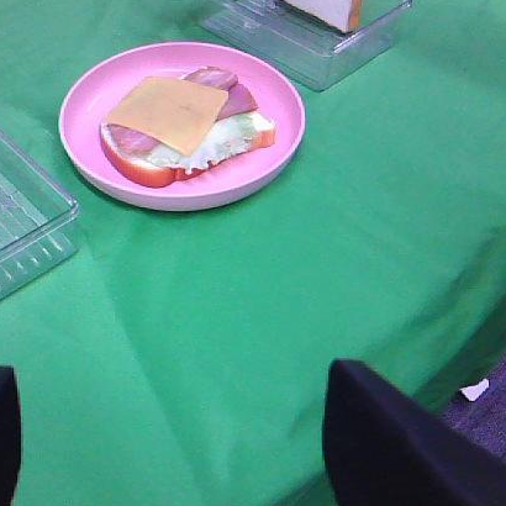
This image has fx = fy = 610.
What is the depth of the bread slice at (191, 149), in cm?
51.8
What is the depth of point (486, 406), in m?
1.105
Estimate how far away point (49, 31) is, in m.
0.672
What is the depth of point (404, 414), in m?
0.094
